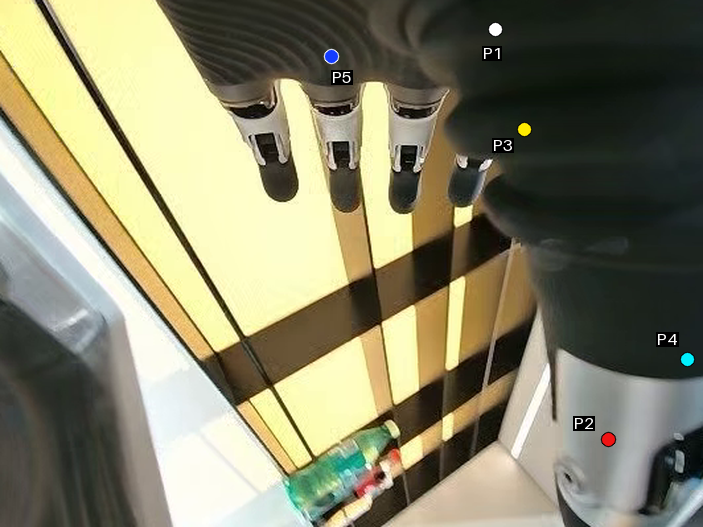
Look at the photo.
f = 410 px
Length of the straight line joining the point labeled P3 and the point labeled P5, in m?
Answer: roughly 0.042 meters
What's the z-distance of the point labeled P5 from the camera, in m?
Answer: roughly 0.078 meters
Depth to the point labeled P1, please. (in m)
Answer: roughly 0.049 meters
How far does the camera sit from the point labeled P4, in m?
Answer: roughly 0.055 meters
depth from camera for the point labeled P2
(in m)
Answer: roughly 0.065 meters
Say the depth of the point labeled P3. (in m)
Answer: roughly 0.052 meters
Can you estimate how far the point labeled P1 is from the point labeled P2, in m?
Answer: roughly 0.063 meters
